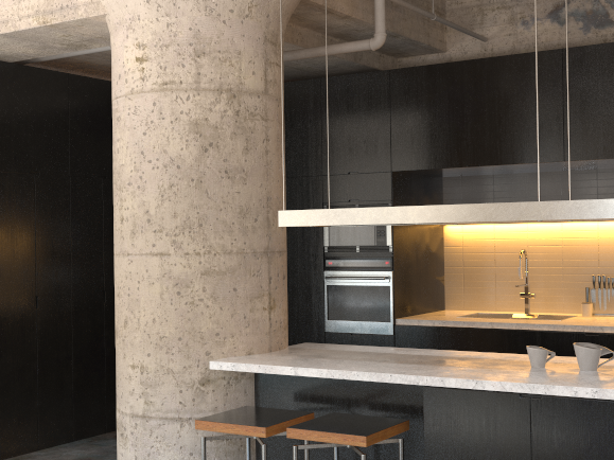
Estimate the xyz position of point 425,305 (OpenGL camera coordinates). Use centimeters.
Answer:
(105, -67, -827)

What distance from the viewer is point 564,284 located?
8.01 metres

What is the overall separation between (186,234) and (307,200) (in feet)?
9.48

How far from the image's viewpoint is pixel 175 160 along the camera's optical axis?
5.44 metres

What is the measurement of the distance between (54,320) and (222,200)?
275 centimetres

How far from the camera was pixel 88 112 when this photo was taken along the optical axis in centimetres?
792

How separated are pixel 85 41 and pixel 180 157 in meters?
1.63

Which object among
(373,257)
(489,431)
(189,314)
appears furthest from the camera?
(373,257)

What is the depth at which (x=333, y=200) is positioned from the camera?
808 centimetres

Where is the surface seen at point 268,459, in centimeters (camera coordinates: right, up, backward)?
(-22, -134, -549)

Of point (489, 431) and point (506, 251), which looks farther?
point (506, 251)

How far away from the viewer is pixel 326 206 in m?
8.13

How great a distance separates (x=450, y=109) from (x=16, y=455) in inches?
170

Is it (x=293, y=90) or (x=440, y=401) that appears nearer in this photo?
(x=440, y=401)

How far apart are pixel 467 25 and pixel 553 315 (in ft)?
8.93

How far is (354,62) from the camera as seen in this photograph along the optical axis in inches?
323

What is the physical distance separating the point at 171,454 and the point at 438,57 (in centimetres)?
476

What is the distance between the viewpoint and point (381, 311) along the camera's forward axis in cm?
783

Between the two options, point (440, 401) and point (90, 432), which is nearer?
point (440, 401)

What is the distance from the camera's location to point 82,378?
7.81 metres

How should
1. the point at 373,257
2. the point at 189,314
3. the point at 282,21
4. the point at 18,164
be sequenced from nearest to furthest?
the point at 189,314
the point at 282,21
the point at 18,164
the point at 373,257

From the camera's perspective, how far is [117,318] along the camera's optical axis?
5.75m

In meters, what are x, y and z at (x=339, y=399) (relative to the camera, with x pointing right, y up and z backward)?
(0.18, -0.94, -5.23)
